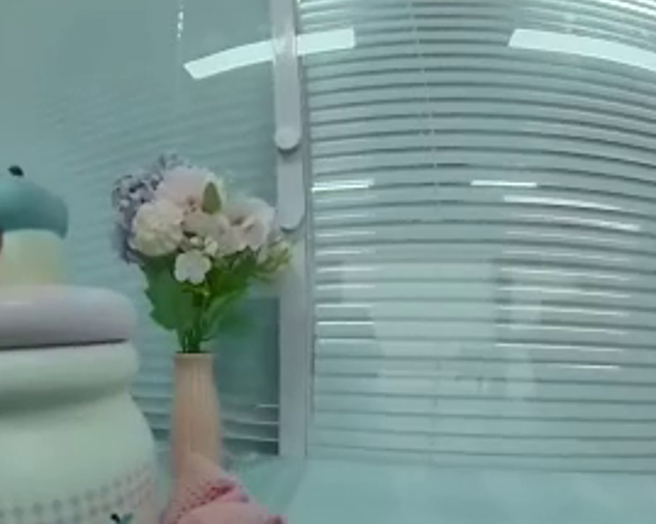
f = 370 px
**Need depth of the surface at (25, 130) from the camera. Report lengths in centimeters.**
55.0

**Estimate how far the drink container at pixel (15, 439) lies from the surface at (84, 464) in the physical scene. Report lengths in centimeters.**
1.6

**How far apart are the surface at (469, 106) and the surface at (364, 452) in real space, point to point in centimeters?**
44.4

